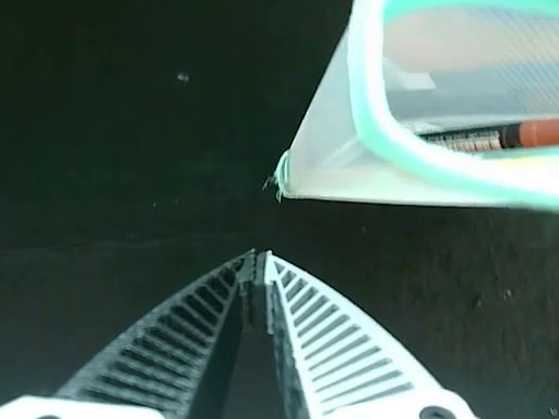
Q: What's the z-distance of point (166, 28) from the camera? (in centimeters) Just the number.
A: 28.7
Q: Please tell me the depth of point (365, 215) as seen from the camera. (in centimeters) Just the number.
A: 28.9
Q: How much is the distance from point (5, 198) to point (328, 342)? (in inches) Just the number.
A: 9.6
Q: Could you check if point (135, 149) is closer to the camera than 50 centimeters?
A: yes
